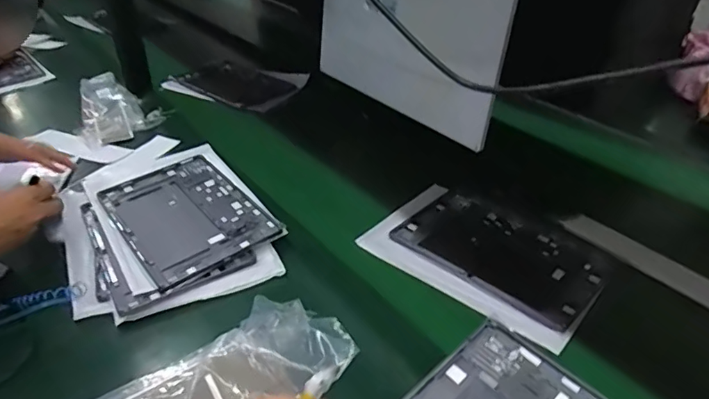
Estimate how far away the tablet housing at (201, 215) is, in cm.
71.5
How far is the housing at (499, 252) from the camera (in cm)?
68.7
